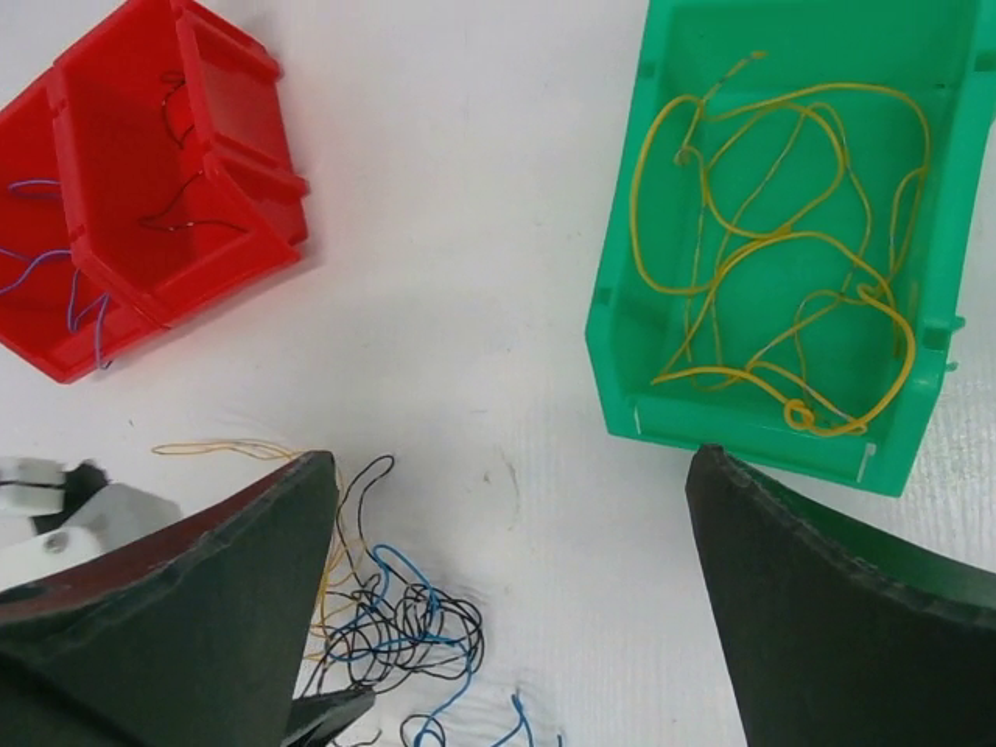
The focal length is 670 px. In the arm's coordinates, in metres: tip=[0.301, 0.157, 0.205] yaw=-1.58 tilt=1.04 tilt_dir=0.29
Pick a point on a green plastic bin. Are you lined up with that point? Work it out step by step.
Green plastic bin: pixel (931, 47)
Where the gripper would land if it went straight down: (693, 448)
Offset right in the picture ≈ 0.101 m
Offset up in the picture ≈ 0.149 m
Picture right, in the arm's axes = (cos(yaw), sin(yaw)) = (cos(-1.58), sin(-1.58)) = (-0.009, -1.000)
Picture up, in the arm's axes = (-sin(yaw), cos(yaw)) = (1.000, -0.009)
Move = offset right × picture right + offset up × picture up = 0.101 × (-0.009, -1.000) + 0.149 × (1.000, -0.009) = (0.148, -0.102) m
New position = tip + move = (0.301, 0.157) + (0.148, -0.102) = (0.449, 0.055) m
Distance to move = √(0.148² + (-0.102)²) = 0.180 m
Lined up (within 0.02 m)? 0.180 ≥ 0.02, so no
